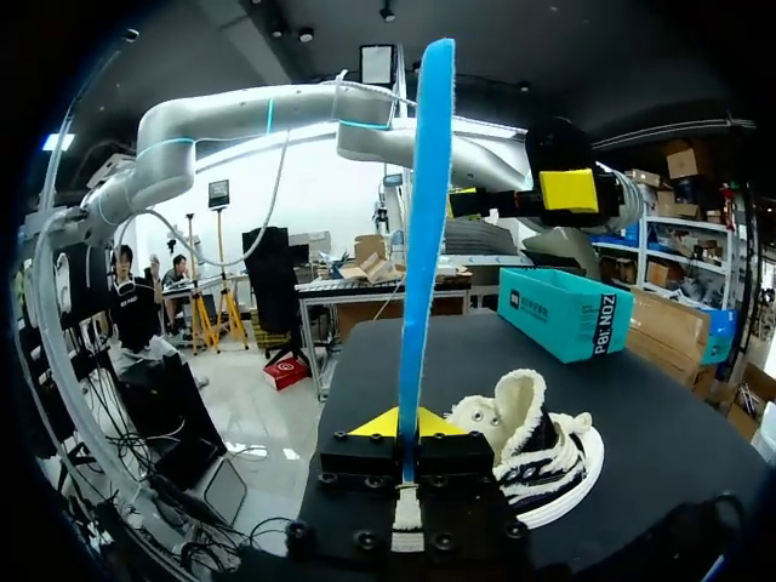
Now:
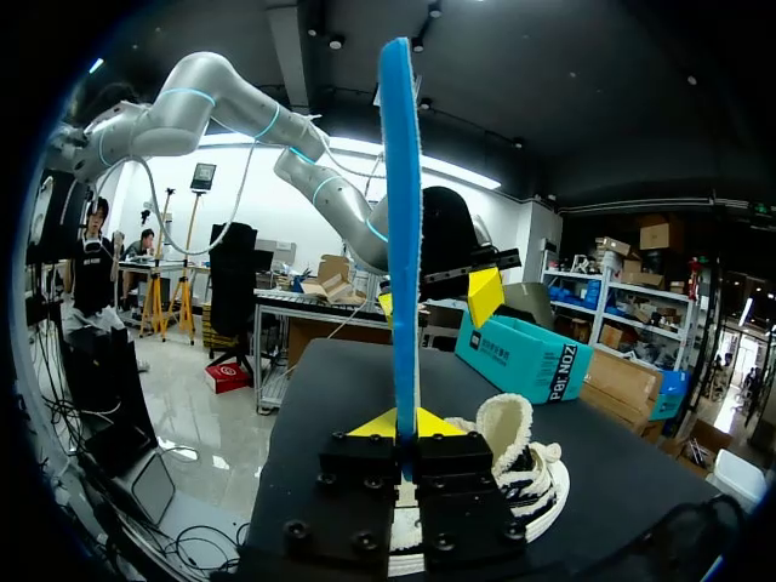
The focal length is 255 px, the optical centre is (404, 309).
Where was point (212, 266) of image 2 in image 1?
[250, 272]
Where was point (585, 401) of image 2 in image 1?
[632, 351]
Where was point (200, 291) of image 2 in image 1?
[245, 298]
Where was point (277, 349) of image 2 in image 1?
[330, 336]
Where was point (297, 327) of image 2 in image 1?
[346, 312]
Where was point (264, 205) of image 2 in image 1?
[290, 202]
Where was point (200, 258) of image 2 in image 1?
[238, 267]
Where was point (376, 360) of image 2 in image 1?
hidden
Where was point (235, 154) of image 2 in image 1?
[246, 163]
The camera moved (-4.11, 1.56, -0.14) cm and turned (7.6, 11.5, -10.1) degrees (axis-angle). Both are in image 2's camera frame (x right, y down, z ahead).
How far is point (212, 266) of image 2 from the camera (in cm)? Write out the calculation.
Same point in image 1: (250, 272)
Lens distortion: too large to triangulate
Depth ~ 146.7 cm
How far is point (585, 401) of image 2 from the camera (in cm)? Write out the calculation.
Same point in image 1: (632, 351)
Lens distortion: too large to triangulate
Depth ~ 52.7 cm
